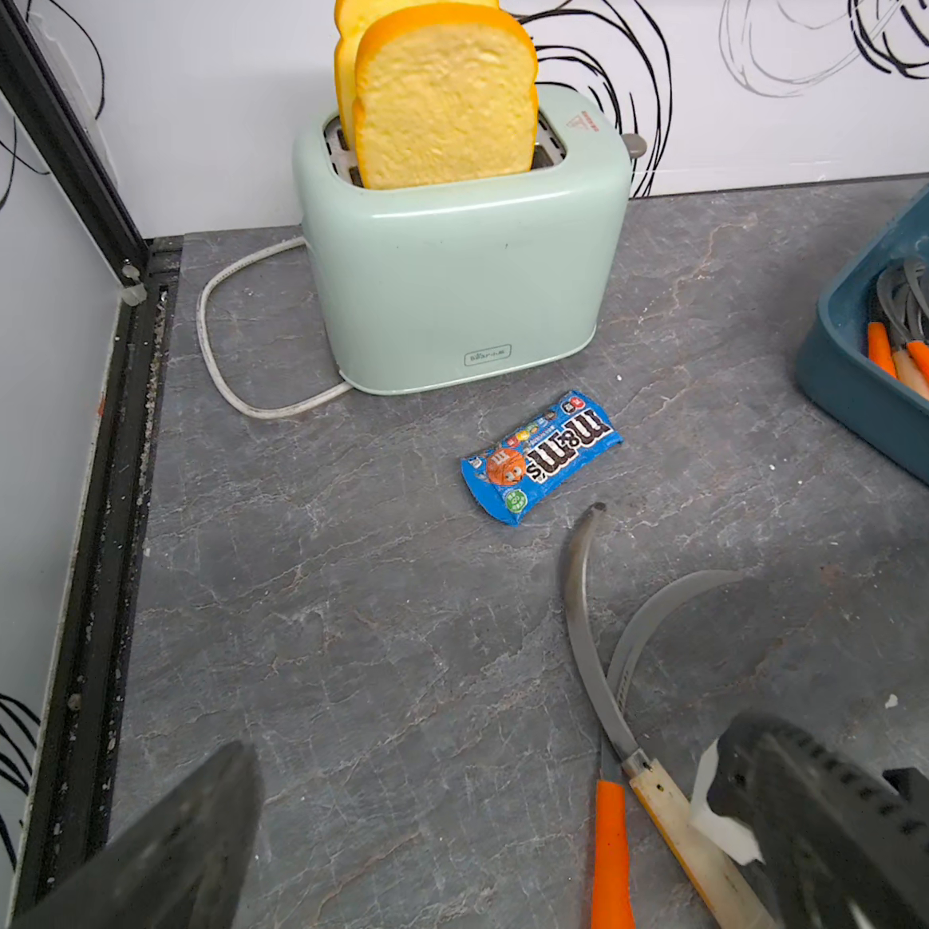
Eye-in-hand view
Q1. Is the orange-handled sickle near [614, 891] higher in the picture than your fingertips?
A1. No.

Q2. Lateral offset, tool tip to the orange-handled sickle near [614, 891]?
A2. Right 5.6 centimetres.

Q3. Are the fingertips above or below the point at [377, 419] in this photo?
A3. Below.

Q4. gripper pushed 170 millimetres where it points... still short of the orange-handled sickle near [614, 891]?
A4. No.

